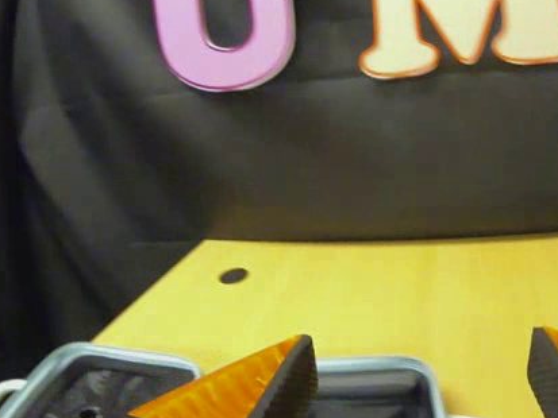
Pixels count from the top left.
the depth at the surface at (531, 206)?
62.5 cm
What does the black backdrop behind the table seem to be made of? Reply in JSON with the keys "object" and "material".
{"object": "black backdrop", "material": "fabric"}
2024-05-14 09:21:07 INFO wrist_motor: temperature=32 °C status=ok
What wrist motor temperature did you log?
The logged wrist motor temperature was 32 °C.
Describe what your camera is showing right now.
I see a yellowish tabletop with a dark hole in it and grey-rimmed trays at the near edge, in front of a black cloth backdrop with large pink and cream letters on it, while my orange and black gripper fingers poke in from below and the right.
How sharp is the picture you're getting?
It is somewhat soft and grainy, with little fine detail.
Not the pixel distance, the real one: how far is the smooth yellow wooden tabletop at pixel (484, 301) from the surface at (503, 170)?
24.9 cm
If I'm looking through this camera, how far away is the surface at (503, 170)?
61.4 cm
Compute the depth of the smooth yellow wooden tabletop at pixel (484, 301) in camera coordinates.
52.2 cm
